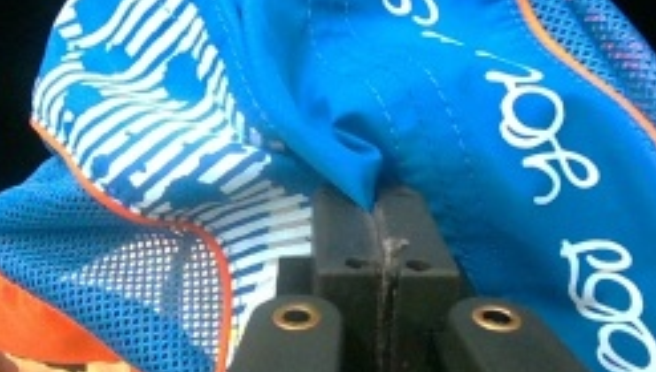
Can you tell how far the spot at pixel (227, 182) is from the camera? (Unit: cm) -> Approx. 10.8 cm.
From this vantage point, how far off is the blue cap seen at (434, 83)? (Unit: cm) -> Approx. 11.1 cm.
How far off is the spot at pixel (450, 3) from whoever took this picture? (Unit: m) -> Approx. 0.126 m.
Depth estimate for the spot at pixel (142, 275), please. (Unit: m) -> Approx. 0.111 m.
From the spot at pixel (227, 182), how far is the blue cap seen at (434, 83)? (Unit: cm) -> Approx. 4.3 cm.
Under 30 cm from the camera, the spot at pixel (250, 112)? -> Yes.
